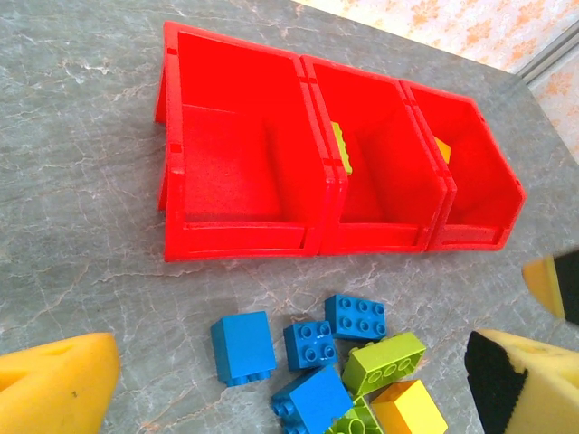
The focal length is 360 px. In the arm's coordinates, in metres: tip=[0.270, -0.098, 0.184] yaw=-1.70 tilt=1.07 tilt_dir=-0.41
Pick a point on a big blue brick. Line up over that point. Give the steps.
Big blue brick: at (240, 336)
Where the gripper would land: (174, 399)
Error right in the picture ≈ 0.032 m
Error up in the picture ≈ 0.036 m
Picture right, in the arm's axes = (cos(yaw), sin(yaw)) = (cos(-1.70), sin(-1.70)) = (-0.129, -0.992)
Picture up, in the arm's axes = (-sin(yaw), cos(yaw)) = (0.992, -0.129)
Move = error right * picture right + error up * picture up = 0.032 * (-0.129, -0.992) + 0.036 * (0.992, -0.129) = (0.032, -0.036) m
Goal = tip + move = (0.270, -0.098) + (0.032, -0.036) = (0.302, -0.134) m
Distance to move = sqrt(0.032^2 + (-0.036)^2) = 0.048 m
Lined up before the move (within 0.02 m)? 0.048 >= 0.02, so no
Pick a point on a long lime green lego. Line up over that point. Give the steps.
Long lime green lego: at (376, 365)
Where the gripper would land: (174, 399)
Error right in the picture ≈ 0.135 m
Error up in the picture ≈ 0.025 m
Picture right, in the arm's axes = (cos(yaw), sin(yaw)) = (cos(-1.70), sin(-1.70)) = (-0.129, -0.992)
Picture up, in the arm's axes = (-sin(yaw), cos(yaw)) = (0.992, -0.129)
Move = error right * picture right + error up * picture up = 0.135 * (-0.129, -0.992) + 0.025 * (0.992, -0.129) = (0.007, -0.137) m
Goal = tip + move = (0.270, -0.098) + (0.007, -0.137) = (0.277, -0.235) m
Distance to move = sqrt(0.007^2 + (-0.137)^2) = 0.137 m
Lined up before the move (within 0.02 m)? 0.137 >= 0.02, so no
